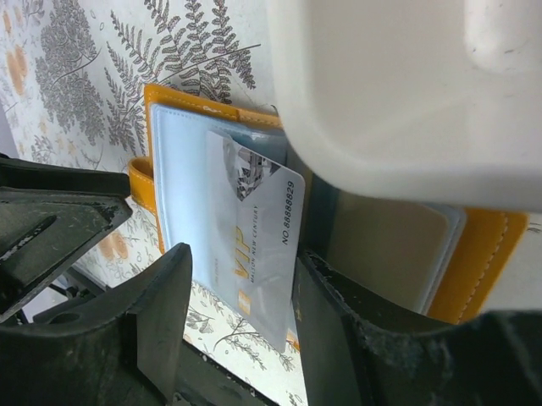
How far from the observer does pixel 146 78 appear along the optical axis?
0.650 feet

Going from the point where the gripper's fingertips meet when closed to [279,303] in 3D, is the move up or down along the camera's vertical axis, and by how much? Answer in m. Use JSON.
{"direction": "down", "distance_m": 0.021}

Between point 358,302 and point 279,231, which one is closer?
point 358,302

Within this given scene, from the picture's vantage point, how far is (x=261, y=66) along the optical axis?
14.1 centimetres

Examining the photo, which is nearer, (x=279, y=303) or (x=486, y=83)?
(x=486, y=83)

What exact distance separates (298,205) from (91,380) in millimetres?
83

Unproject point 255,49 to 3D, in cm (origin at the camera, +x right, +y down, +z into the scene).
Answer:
(-0.6, -5.9, 14.0)

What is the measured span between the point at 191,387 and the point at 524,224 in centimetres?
27.0

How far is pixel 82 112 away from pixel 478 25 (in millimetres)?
273

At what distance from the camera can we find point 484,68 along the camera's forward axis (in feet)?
0.292

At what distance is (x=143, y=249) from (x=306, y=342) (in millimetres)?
192

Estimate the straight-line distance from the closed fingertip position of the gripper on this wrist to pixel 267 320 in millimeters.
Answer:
34

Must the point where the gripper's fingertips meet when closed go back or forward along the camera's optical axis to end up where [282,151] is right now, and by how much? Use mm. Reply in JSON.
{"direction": "back", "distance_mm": 23}

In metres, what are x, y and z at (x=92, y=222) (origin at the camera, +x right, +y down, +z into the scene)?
(-0.092, 0.010, 0.181)

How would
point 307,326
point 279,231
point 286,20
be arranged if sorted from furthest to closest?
point 279,231, point 307,326, point 286,20

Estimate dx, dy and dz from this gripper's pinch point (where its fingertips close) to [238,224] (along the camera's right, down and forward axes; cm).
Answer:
(-0.1, -1.1, 0.0)

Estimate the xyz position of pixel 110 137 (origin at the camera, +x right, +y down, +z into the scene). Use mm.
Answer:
(-116, -47, 255)

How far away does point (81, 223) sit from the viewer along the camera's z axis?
179mm

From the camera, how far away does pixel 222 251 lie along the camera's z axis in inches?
6.44

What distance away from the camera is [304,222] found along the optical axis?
0.431 ft

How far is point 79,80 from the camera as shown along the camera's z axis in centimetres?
26.3

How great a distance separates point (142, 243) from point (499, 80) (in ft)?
0.801

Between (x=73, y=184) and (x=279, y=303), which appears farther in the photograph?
(x=73, y=184)

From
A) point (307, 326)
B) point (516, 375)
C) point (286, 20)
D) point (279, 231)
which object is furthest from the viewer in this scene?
point (279, 231)

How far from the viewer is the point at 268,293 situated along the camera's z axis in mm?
150

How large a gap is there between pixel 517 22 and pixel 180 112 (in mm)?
113

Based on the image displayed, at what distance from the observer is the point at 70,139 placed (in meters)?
0.313
